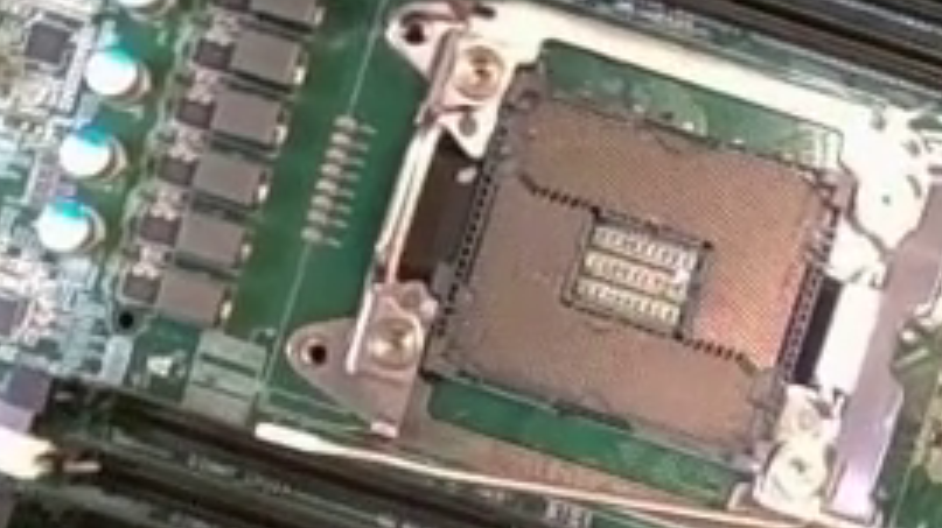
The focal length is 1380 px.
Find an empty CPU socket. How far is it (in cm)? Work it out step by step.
Location: (632, 267)
Edges: (470, 221), (802, 322)
Size in pixels = sqrt((802 - 470)^2 + (322 - 221)^2) = 347 px
Physical size: about 5.7 cm
Distance from the camera = focal length * physical size / size in pixels = 1380 * 5.7 / 347 = 22.7 cm
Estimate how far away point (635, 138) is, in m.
0.228
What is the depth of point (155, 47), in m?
0.231
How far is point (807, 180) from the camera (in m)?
0.228
